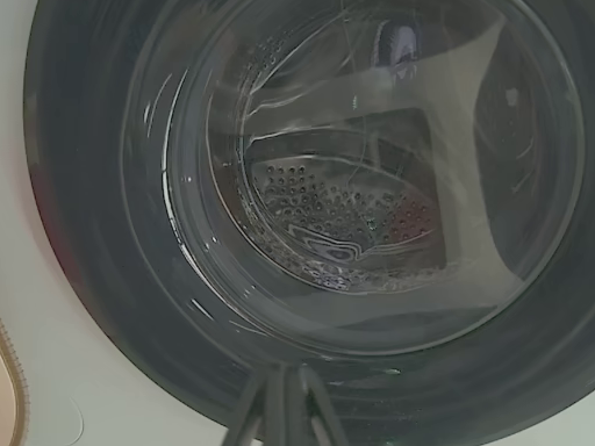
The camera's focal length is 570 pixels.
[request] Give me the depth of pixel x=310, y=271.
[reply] about 0.435 metres
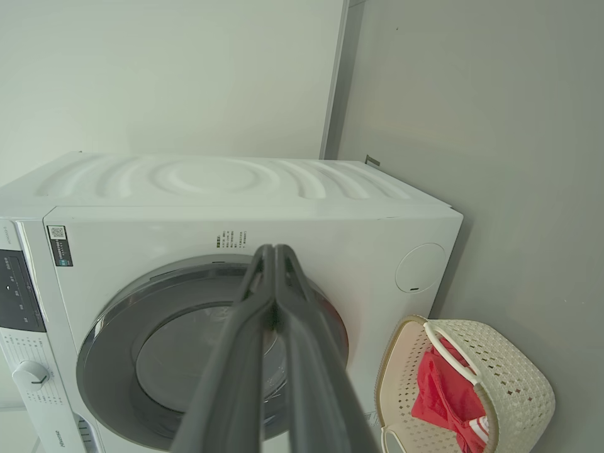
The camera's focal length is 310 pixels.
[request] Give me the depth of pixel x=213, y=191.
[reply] about 0.525 metres
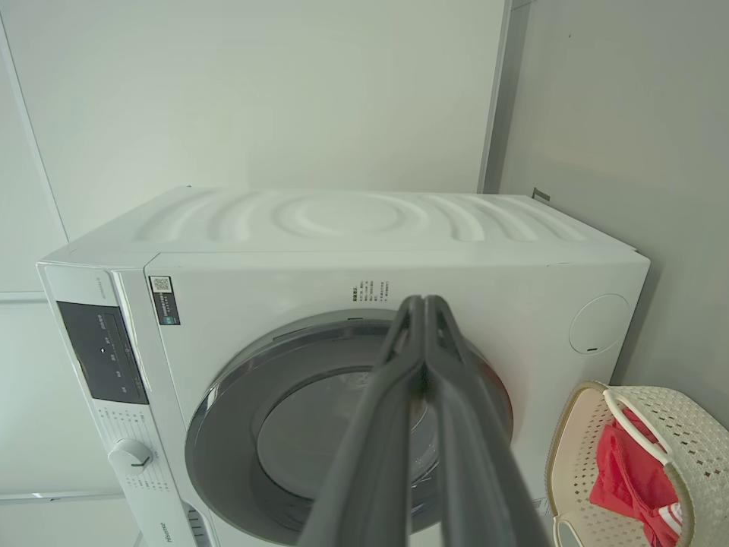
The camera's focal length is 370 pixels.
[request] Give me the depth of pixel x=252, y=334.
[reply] about 0.480 metres
